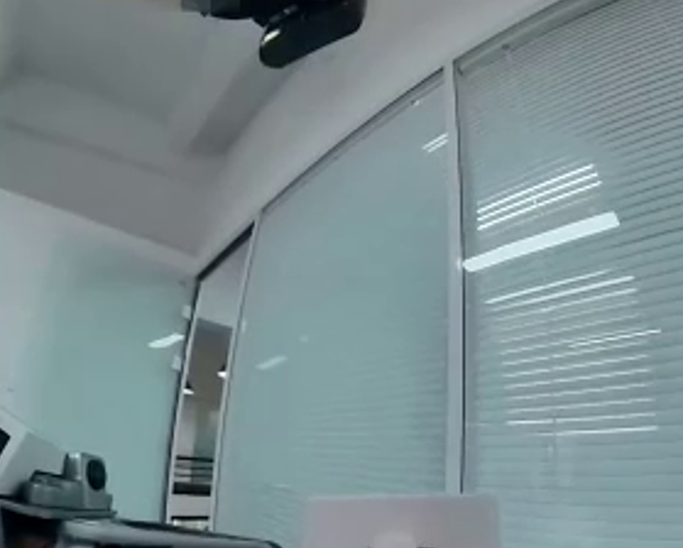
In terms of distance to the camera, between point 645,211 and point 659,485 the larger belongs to point 645,211.
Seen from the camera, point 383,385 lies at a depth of eight hundred fifty-four millimetres.
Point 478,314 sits seven hundred eleven millimetres from the camera.
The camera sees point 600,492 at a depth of three hundred ninety-one millimetres.
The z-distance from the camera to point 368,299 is one thousand thirty-five millimetres.
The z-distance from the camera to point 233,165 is three thousand one hundred eighteen millimetres.
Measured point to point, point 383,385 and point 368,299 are two hundred sixty-six millimetres apart.
